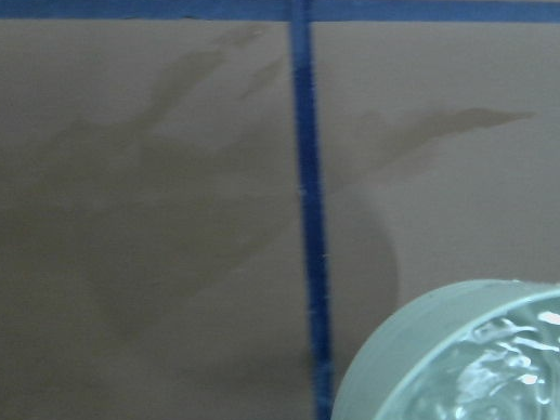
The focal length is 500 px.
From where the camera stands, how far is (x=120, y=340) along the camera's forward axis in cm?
21.9

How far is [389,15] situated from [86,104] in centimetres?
13.6

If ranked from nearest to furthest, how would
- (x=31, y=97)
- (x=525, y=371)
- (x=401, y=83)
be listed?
(x=525, y=371)
(x=31, y=97)
(x=401, y=83)

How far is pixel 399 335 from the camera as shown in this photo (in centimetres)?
16.9

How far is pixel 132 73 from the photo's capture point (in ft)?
0.684

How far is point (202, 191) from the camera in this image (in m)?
0.218

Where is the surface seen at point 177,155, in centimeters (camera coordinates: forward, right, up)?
(21.5, -4.4, 2.3)

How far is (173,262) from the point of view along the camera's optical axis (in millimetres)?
220

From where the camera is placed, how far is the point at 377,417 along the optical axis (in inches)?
5.90

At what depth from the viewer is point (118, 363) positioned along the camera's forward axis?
0.220 m

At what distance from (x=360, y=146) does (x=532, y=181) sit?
3.58 inches

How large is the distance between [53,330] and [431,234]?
17.2cm

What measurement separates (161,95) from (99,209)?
54mm

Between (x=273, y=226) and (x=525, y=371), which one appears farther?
(x=273, y=226)

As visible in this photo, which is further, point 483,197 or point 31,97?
point 483,197

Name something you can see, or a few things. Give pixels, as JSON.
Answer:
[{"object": "bowl", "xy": [420, 377]}]

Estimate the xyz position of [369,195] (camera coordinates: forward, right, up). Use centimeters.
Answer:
(23.0, 4.1, 0.7)

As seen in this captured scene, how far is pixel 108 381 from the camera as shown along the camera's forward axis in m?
0.220
